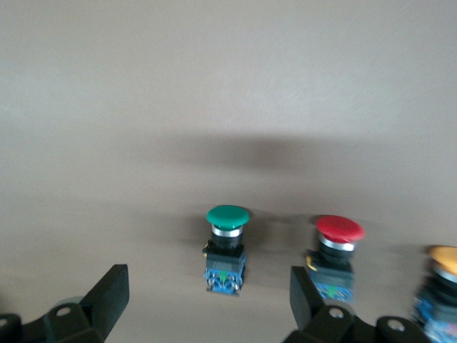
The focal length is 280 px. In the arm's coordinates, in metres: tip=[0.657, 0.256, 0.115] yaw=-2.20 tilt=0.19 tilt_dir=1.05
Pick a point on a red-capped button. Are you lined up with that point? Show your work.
Red-capped button: at (335, 254)
Going straight down, the gripper lands at: (234, 228)
Error right in the picture: about 0.086 m
Error up in the picture: about -0.020 m
Picture right, in the arm's axes = (cos(yaw), sin(yaw)) = (cos(-2.20), sin(-2.20)) = (-0.589, -0.808)
Picture up, in the arm's axes = (-sin(yaw), cos(yaw)) = (0.808, -0.589)
Move = error right * picture right + error up * picture up = 0.086 * (-0.589, -0.808) + (-0.020) * (0.808, -0.589) = (-0.067, -0.058) m
New position = tip + move = (0.657, 0.256) + (-0.067, -0.058) = (0.590, 0.198) m
Distance to move = sqrt((-0.067)^2 + (-0.058)^2) = 0.089 m
Lined up (within 0.02 m)? 0.089 >= 0.02, so no
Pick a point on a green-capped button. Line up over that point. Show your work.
Green-capped button: at (227, 246)
Going straight down, the gripper lands at: (234, 228)
Error right in the picture: about -0.007 m
Error up in the picture: about -0.019 m
Picture right, in the arm's axes = (cos(yaw), sin(yaw)) = (cos(-2.20), sin(-2.20)) = (-0.589, -0.808)
Picture up, in the arm's axes = (-sin(yaw), cos(yaw)) = (0.808, -0.589)
Move = error right * picture right + error up * picture up = -0.007 * (-0.589, -0.808) + (-0.019) * (0.808, -0.589) = (-0.011, 0.017) m
New position = tip + move = (0.657, 0.256) + (-0.011, 0.017) = (0.646, 0.273) m
Distance to move = sqrt((-0.011)^2 + 0.017^2) = 0.02025 m
Lined up before the move (within 0.02 m)? 0.02025 >= 0.02, so no
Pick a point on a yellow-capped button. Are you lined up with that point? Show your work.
Yellow-capped button: at (439, 285)
Going straight down, the gripper lands at: (234, 228)
Error right in the picture: about 0.176 m
Error up in the picture: about -0.049 m
Picture right, in the arm's axes = (cos(yaw), sin(yaw)) = (cos(-2.20), sin(-2.20)) = (-0.589, -0.808)
Picture up, in the arm's axes = (-sin(yaw), cos(yaw)) = (0.808, -0.589)
Move = error right * picture right + error up * picture up = 0.176 * (-0.589, -0.808) + (-0.049) * (0.808, -0.589) = (-0.143, -0.113) m
New position = tip + move = (0.657, 0.256) + (-0.143, -0.113) = (0.514, 0.143) m
Distance to move = sqrt((-0.143)^2 + (-0.113)^2) = 0.182 m
Lined up (within 0.02 m)? 0.182 >= 0.02, so no
